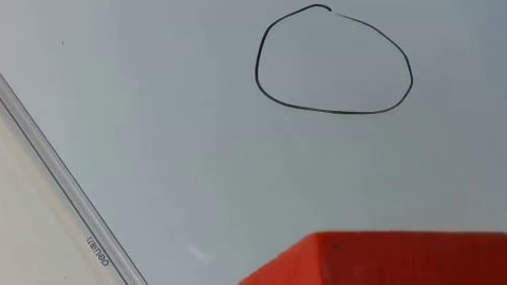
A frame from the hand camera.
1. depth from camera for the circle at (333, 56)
45.5 cm from the camera.
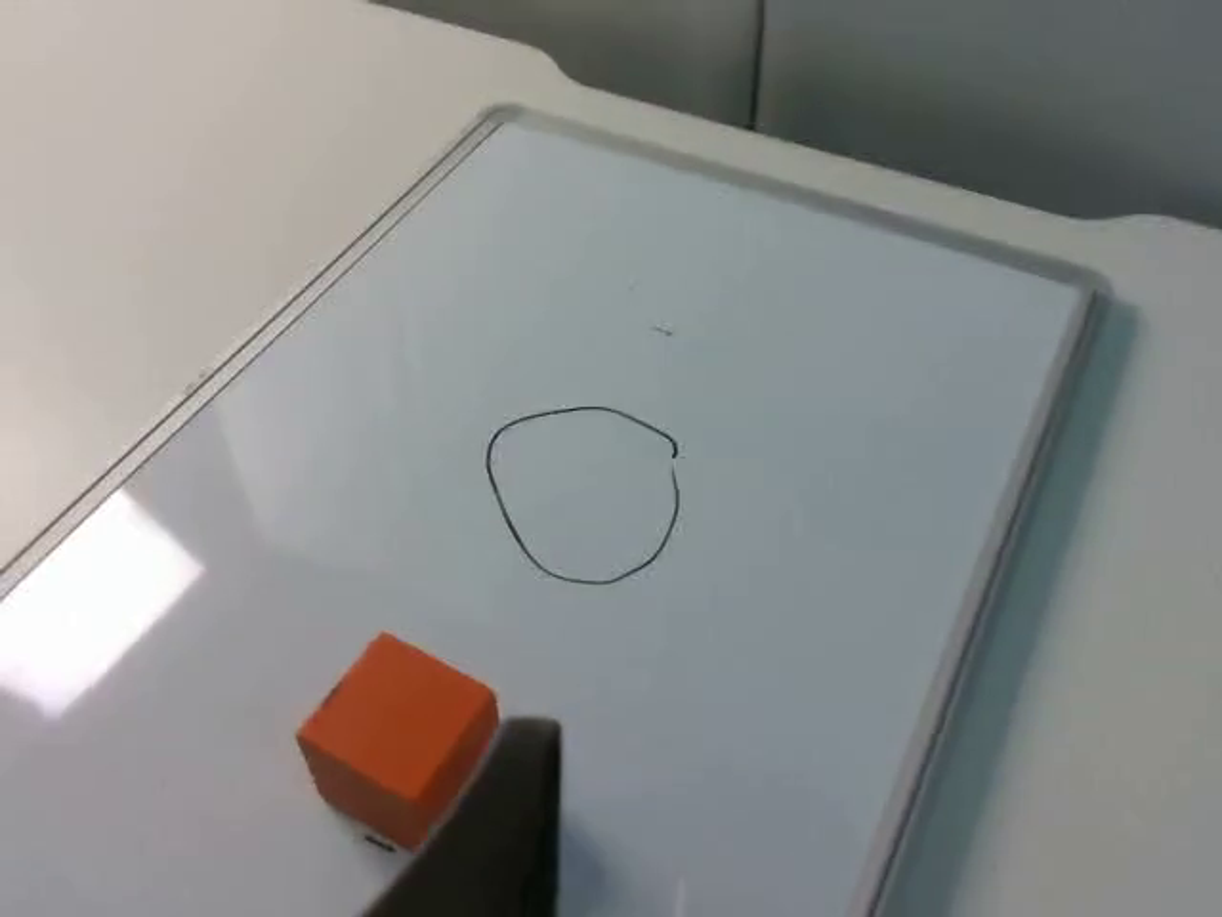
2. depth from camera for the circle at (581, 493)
52.9 cm from the camera.
